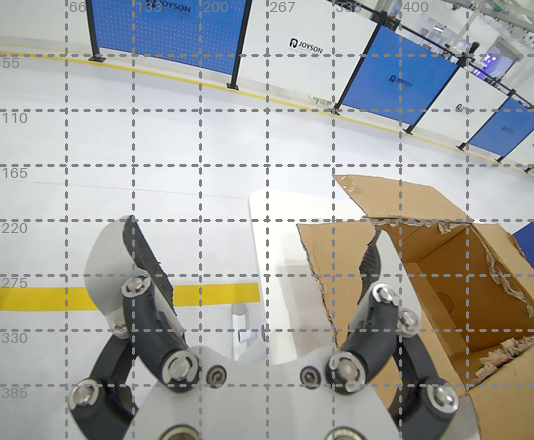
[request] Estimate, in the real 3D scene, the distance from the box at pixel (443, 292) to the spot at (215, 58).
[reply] 2.88 m
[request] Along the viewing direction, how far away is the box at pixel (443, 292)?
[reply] 0.51 m
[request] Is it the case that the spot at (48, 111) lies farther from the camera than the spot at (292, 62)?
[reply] No
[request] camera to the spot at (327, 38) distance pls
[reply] 2.39 m
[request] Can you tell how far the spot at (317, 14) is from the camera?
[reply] 2.22 m
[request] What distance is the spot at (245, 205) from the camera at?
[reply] 1.48 m
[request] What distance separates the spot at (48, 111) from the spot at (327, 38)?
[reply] 2.69 m
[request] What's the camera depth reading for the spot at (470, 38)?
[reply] 4.20 m
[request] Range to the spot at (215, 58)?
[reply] 2.40 m
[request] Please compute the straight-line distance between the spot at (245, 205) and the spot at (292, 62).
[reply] 2.06 m
